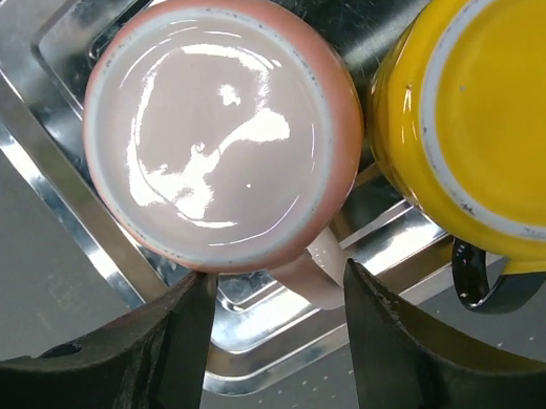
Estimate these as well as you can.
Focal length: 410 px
In this image, is the pink mug at (x=216, y=130) over 60 millimetres away from the camera? Format: JSON

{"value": true}

Is there a yellow mug in view? Format: JSON

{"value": true}

